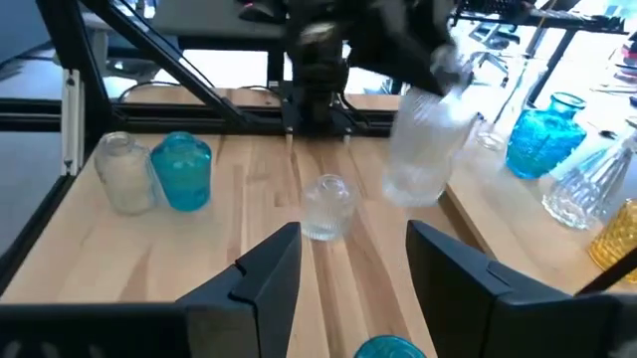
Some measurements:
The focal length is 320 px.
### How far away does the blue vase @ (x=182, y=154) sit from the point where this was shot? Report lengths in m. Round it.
0.38 meters

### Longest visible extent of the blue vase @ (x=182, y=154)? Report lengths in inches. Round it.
4 inches

